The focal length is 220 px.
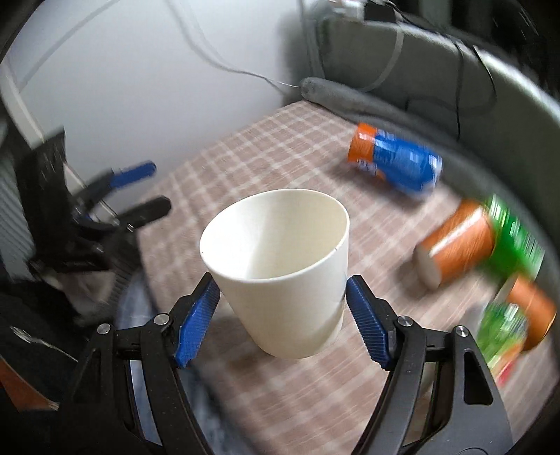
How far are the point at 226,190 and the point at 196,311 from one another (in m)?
0.244

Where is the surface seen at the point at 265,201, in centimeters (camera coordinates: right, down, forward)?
(-0.9, -1.2, 12.2)

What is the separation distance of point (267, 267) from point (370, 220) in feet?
0.528

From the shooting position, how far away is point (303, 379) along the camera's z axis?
0.160 meters

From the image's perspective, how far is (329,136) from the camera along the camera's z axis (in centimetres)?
33.5

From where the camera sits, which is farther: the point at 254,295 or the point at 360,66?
the point at 360,66

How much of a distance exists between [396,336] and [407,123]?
12.70 inches

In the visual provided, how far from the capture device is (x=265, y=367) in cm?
17.2

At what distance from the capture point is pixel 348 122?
0.350 meters

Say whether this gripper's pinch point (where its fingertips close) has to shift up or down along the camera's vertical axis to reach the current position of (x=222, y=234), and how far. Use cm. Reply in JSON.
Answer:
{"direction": "up", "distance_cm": 3.0}

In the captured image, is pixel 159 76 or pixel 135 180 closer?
pixel 135 180

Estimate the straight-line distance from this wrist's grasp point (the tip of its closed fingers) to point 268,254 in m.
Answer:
0.018

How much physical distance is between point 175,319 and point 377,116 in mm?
375

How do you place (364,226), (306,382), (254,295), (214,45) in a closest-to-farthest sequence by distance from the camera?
(254,295), (306,382), (364,226), (214,45)

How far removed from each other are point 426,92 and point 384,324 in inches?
13.03

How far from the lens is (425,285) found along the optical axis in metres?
0.184

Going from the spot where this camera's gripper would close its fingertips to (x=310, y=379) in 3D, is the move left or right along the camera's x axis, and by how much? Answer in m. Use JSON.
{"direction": "right", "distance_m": 0.026}

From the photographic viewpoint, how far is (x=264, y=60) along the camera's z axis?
0.379 meters

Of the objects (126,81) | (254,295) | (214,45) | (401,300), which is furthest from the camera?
(214,45)

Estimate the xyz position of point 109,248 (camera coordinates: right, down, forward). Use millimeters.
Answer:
(-119, 19, 114)

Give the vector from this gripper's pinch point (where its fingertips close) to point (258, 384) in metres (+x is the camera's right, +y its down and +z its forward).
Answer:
(-0.022, 0.119, 0.034)

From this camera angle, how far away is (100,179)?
17.2cm

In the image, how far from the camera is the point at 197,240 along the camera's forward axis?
26.4cm

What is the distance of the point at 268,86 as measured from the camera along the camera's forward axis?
0.433 m

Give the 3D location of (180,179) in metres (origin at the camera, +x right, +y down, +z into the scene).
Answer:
(-0.175, -0.074, 0.344)

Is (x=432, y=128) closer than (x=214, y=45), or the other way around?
(x=432, y=128)

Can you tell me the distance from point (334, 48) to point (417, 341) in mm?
468
